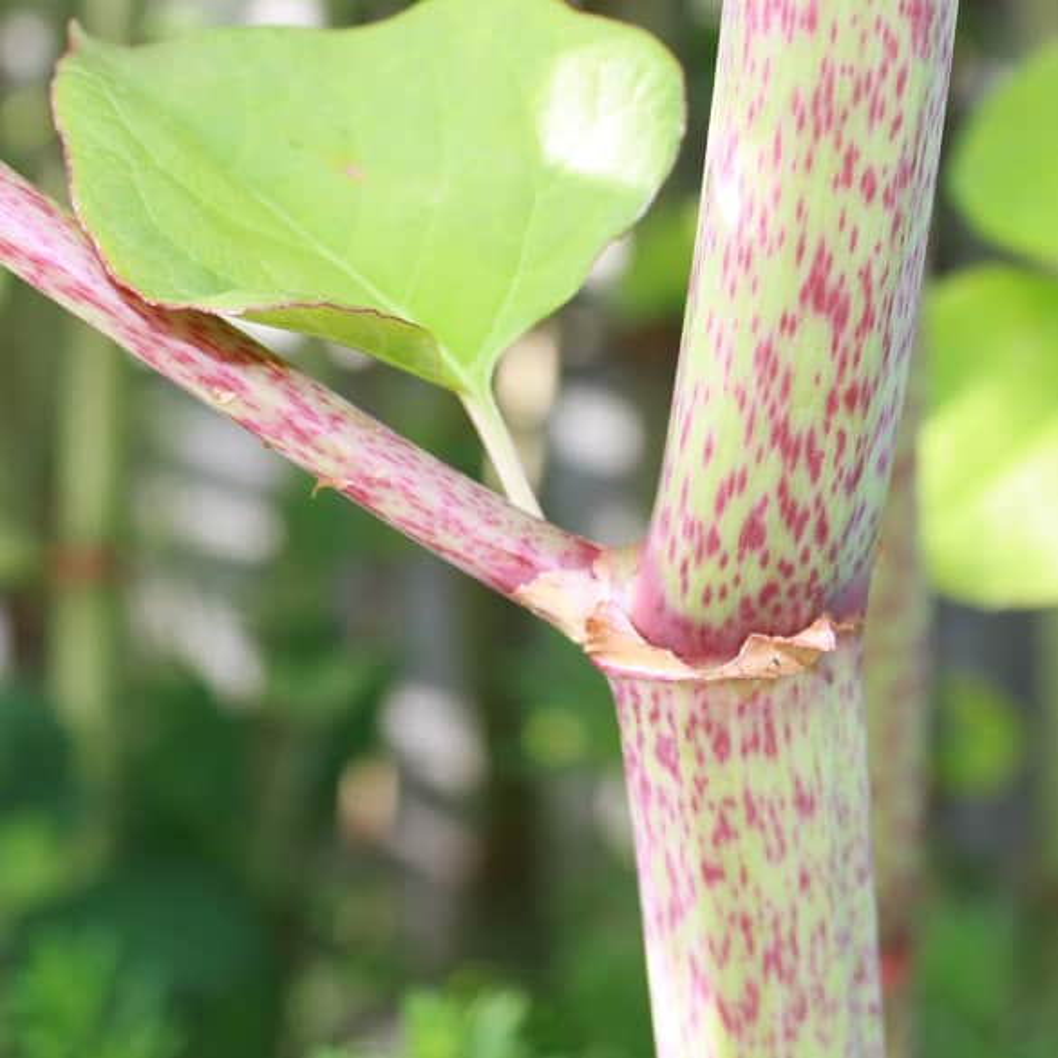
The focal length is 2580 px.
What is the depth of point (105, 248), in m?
0.252
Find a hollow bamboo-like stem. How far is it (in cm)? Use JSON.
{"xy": [756, 861], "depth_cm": 25.8}
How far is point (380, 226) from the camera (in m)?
0.282
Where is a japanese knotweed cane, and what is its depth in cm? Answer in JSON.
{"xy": [897, 736], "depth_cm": 34.2}
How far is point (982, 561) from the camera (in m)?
0.337
